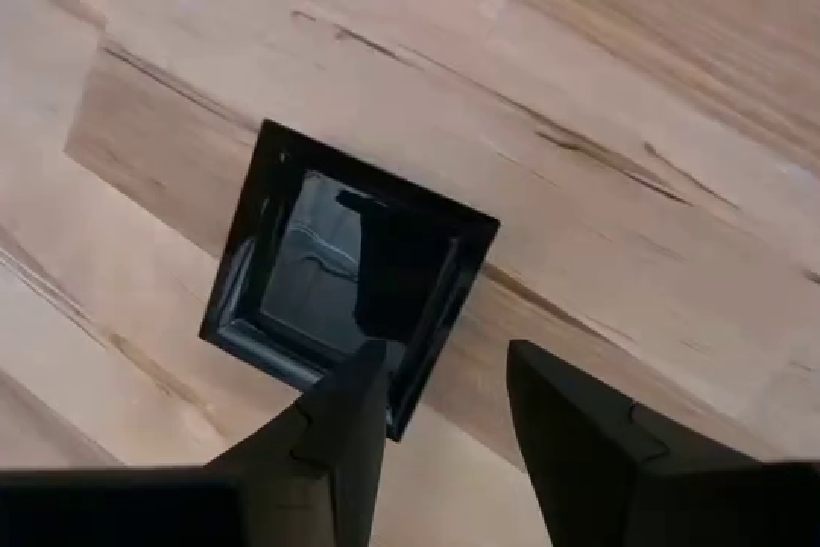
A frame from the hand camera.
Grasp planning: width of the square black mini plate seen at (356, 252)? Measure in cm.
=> About 6.8 centimeters
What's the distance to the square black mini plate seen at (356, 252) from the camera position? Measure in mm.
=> About 132 millimeters
